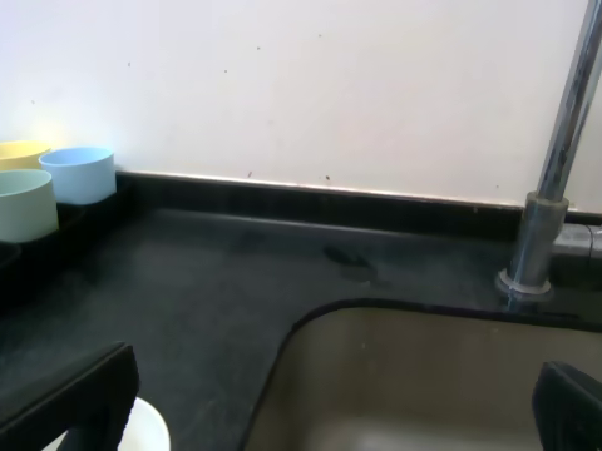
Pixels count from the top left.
I need to move sideways to line up with the green cup @ (6, 199), and the move is 12.1 inches left.
The faucet @ (551, 237) lies ahead of the gripper tips, along the gripper axis, by 10.3 inches.
Looking down the gripper's axis, the fingertips are behind the green cup @ (6, 199) by 10.5 inches.
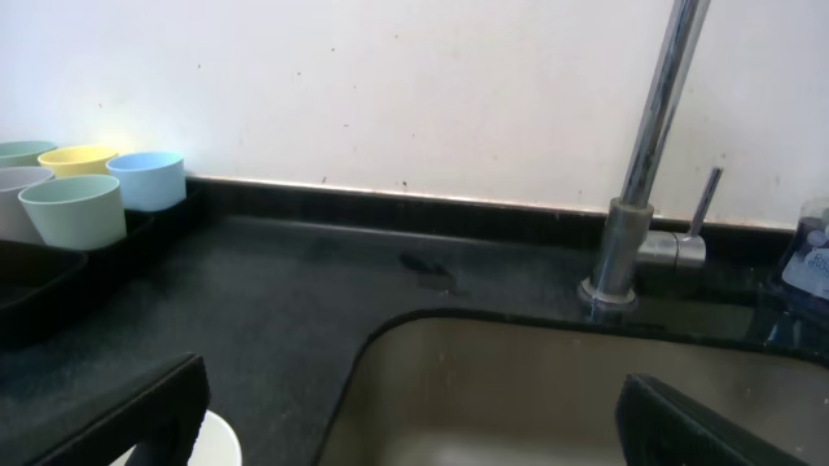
I need to move sideways to line up with the faucet @ (635, 245), and the move is 7.6 inches right.
The faucet @ (635, 245) lies ahead of the gripper tips, along the gripper axis, by 10.3 inches.
Looking down the gripper's axis, the fingertips are behind the green cup @ (73, 206) by 10.5 inches.
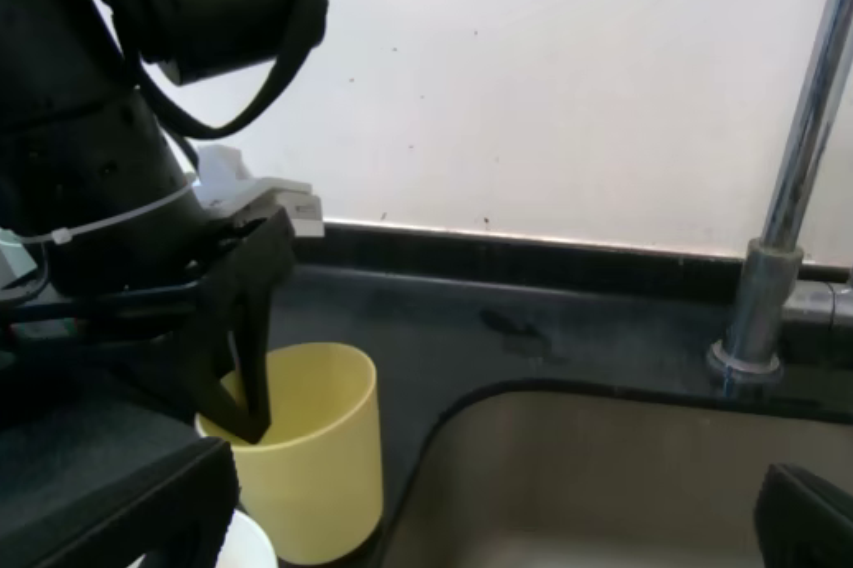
I need to move sideways to line up with the faucet @ (779, 298), and the move is 7.6 inches right.
The faucet @ (779, 298) lies ahead of the gripper tips, along the gripper axis, by 10.3 inches.
